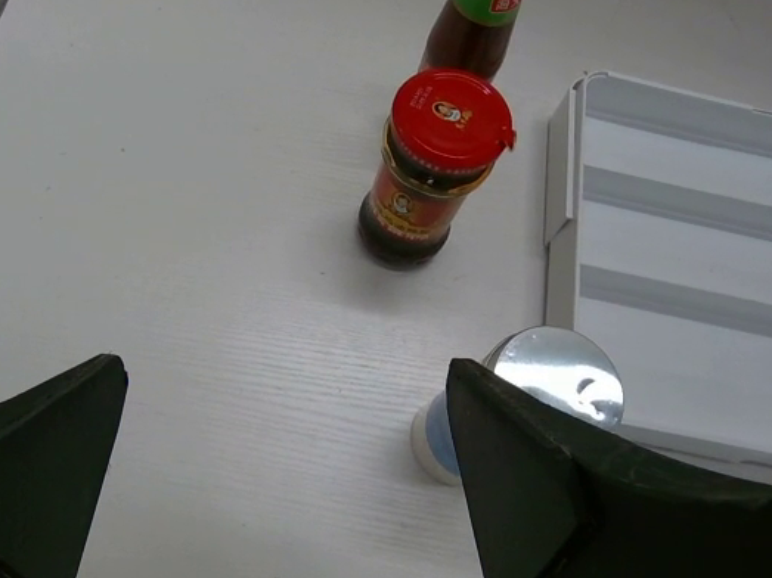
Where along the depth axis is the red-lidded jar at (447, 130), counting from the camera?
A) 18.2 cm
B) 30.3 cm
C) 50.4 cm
B)
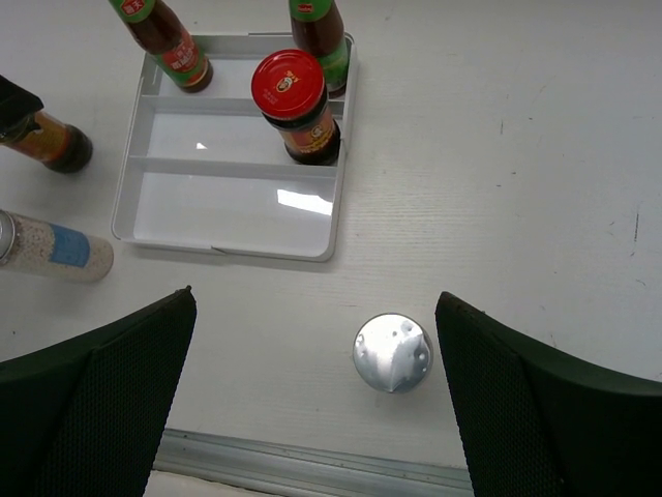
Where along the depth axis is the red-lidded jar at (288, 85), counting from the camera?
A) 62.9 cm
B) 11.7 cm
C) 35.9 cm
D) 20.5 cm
C)
